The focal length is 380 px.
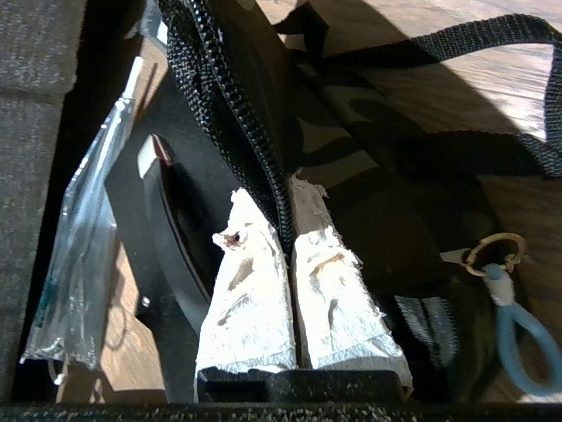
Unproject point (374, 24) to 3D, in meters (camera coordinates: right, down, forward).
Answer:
(0.083, -0.167, 0.349)

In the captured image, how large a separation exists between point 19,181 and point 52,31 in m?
0.249

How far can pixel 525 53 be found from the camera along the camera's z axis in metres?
0.269

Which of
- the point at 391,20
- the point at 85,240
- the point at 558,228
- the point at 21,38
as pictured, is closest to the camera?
the point at 558,228

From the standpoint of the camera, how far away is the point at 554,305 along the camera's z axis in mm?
253

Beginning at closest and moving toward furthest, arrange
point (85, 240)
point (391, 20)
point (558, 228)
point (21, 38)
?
point (558, 228)
point (391, 20)
point (21, 38)
point (85, 240)

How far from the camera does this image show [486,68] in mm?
285

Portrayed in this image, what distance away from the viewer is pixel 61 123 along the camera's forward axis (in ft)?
2.009

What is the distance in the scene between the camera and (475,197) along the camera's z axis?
0.844 feet

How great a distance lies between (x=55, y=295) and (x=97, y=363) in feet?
0.487

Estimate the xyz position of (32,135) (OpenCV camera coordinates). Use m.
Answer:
(-0.404, -0.124, 0.582)

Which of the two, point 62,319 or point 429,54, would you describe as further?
point 62,319

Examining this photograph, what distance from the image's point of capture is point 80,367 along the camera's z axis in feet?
2.433

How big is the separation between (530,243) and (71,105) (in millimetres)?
663

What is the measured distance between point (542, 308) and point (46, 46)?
2.120 feet

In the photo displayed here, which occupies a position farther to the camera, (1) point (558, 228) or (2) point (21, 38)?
(2) point (21, 38)

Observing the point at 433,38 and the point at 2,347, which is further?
the point at 2,347

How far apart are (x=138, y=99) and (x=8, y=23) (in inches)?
7.65

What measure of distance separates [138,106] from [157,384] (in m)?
0.430

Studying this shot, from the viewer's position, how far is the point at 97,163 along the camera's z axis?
604mm

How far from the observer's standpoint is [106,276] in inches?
25.58

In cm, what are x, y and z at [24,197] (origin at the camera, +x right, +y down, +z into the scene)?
(-43.7, -2.3, 60.9)

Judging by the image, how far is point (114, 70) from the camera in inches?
25.30
